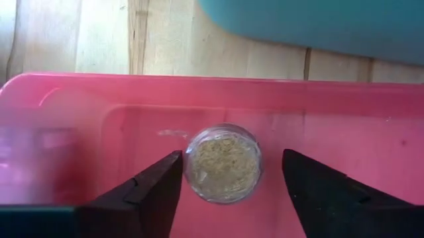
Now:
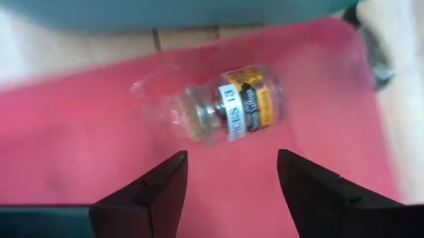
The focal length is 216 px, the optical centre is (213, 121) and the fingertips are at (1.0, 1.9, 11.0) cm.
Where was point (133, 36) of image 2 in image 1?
[286, 49]
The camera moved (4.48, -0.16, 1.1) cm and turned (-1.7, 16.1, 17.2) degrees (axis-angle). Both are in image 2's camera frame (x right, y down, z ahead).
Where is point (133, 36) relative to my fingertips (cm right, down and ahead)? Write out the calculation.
Match in image 1: (286, 49)
Lens distortion: small
Corrected for the turn = (286, 49) rotated by (1.7, -16.1, -17.2) degrees = (200, 36)
Shift in x = 200 - 133 = 67 px
Pixels from centre = 200 - 213 = -13 px
Depth = (focal length * move right - pixels from centre * move ahead) / shift = (216 * 4.48 - (-13) * 1.1) / 67 = (967.68 - (-14.3)) / 67 = 981.98 / 67 = 14.7 cm
Right of the camera = (x - centre x) * depth / focal length = (133 - 213) * 14.7 / 216 = -5.4 cm
Down from the camera = (y - centre y) * depth / focal length = (36 - 121) * 14.7 / 216 = -5.8 cm
Offset = (right, down, depth) - fingertips = (-5.4, -5.8, 14.7) - (1.0, 1.9, 11.0) = (-6.4, -7.7, 3.7) cm
If I closed now, would that point be between the fingertips? no
